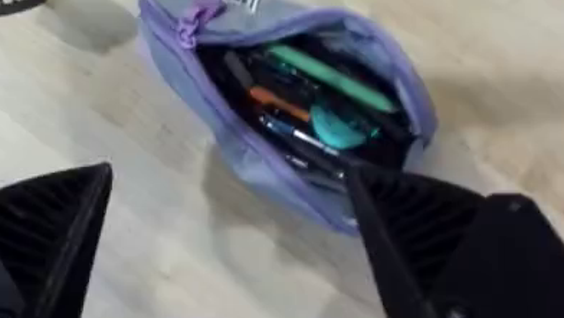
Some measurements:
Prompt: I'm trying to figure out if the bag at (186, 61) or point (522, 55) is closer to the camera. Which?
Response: The bag at (186, 61).

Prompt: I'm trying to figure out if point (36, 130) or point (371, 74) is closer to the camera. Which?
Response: Point (371, 74).

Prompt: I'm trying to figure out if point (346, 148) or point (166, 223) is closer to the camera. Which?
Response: Point (346, 148).

